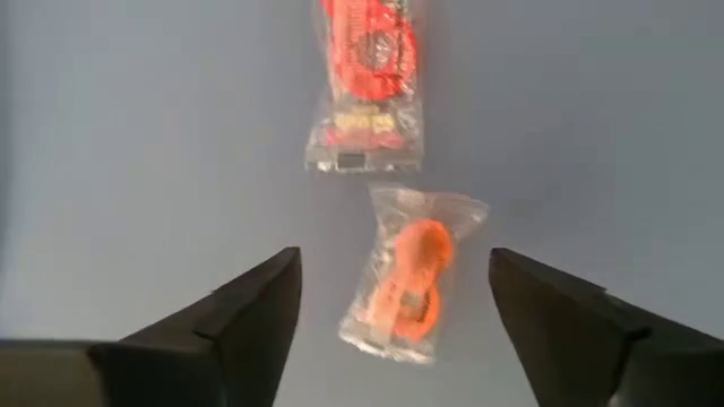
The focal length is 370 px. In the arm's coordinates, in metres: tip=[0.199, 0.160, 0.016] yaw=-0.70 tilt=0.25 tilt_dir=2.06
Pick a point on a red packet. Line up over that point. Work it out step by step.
Red packet: at (364, 68)
Going straight down, the gripper lands at: (405, 251)
Gap right in the picture ~ -0.011 m
Gap up in the picture ~ 0.058 m
Picture right, in the arm's axes = (cos(yaw), sin(yaw)) = (cos(-0.70), sin(-0.70)) = (0.765, -0.644)
Picture up, in the arm's axes = (-sin(yaw), cos(yaw)) = (0.644, 0.765)
Move = gap right * picture right + gap up * picture up = -0.011 * (0.765, -0.644) + 0.058 * (0.644, 0.765) = (0.029, 0.051) m
New position = tip + move = (0.199, 0.160) + (0.029, 0.051) = (0.228, 0.211) m
Length of the move = sqrt(0.029**2 + 0.051**2) = 0.059 m
Lined up before moving (within 0.02 m)? 0.059 >= 0.02, so no
